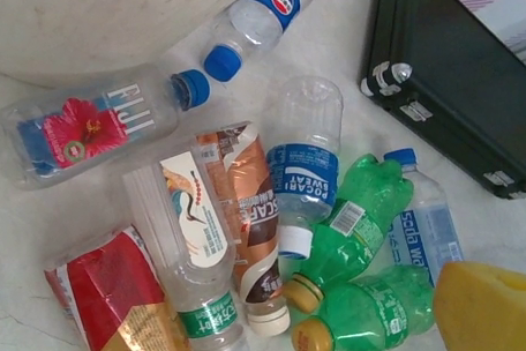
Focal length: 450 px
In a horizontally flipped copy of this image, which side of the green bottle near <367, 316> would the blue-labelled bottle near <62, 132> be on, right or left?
right
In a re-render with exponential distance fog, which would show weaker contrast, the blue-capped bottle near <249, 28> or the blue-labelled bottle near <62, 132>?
the blue-capped bottle
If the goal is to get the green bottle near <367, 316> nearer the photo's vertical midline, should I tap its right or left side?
right
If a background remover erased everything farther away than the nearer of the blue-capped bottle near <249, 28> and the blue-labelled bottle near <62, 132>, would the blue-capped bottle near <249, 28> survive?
no
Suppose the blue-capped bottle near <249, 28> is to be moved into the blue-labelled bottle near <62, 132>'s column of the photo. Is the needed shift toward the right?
no
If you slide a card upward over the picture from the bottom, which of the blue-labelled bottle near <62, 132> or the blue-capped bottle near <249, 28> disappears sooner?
the blue-labelled bottle
